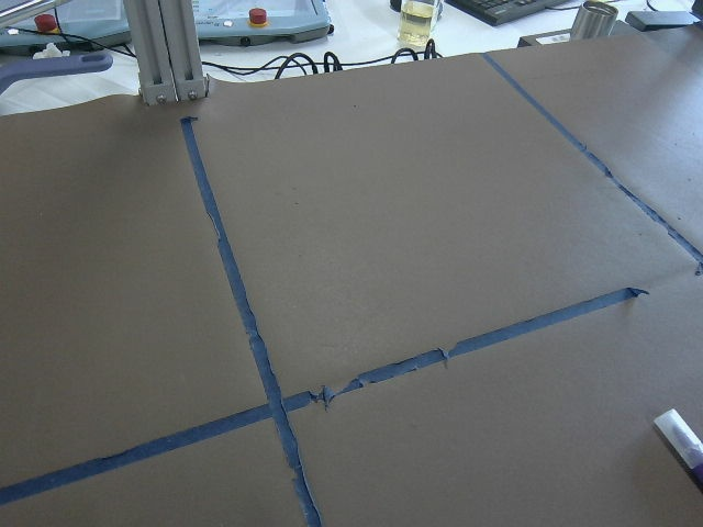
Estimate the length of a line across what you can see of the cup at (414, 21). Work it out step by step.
Real size ≈ 5.6 cm
Opposite edges: (401, 20), (434, 24)
Size in pixels = √((434 − 401)² + (24 − 20)²) = 33 px
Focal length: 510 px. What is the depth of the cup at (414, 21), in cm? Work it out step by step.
Depth = focal length × real size ÷ size in pixels = 510 × 5.6 ÷ 33 = 86.5 cm
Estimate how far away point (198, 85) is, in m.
0.540
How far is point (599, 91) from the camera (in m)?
0.641
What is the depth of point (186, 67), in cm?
52.3
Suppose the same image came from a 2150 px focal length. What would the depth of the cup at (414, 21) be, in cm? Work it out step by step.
Depth = focal length × real size ÷ size in pixels = 2150 × 5.6 ÷ 33 = 364.8 cm
